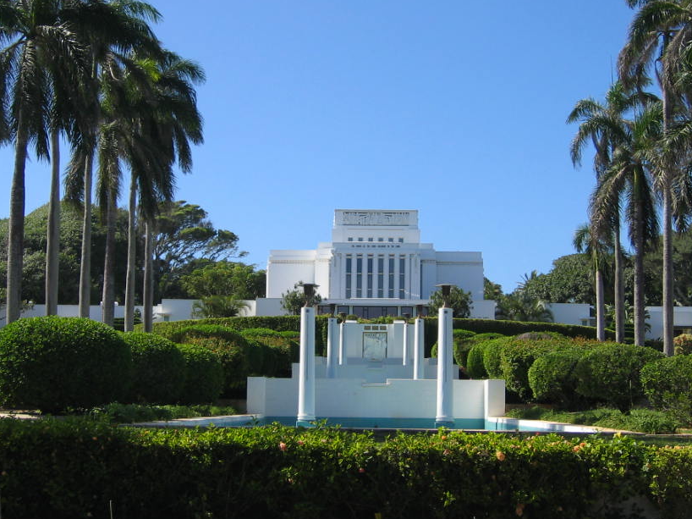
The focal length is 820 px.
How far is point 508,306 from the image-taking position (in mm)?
52589

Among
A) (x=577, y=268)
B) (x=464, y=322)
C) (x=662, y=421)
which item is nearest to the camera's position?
(x=662, y=421)

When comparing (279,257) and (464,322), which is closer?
(464,322)

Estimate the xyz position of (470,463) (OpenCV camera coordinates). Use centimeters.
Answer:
(111, 182, 731)

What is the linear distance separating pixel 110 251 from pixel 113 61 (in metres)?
5.83

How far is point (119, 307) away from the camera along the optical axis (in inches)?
2076

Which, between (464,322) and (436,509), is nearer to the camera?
(436,509)

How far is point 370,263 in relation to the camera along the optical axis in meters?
57.4

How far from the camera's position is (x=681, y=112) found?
89.4 ft

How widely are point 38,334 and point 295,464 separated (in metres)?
7.64

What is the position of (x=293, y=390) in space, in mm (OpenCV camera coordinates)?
(-1324, 3334, 20775)

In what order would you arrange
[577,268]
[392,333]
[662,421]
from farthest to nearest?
[577,268], [392,333], [662,421]

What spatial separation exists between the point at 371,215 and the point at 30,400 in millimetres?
47813

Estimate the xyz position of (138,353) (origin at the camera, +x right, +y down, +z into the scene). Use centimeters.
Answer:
(-423, 191, 1658)

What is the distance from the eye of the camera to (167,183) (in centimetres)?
2803

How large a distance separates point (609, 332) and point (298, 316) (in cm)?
1737

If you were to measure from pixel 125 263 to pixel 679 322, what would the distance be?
37.9m

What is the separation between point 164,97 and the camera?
28181 millimetres

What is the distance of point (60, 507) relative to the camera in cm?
719

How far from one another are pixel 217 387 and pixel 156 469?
1255cm

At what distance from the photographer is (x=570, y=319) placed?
53721mm

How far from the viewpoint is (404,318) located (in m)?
40.9

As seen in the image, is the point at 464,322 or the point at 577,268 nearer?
the point at 464,322
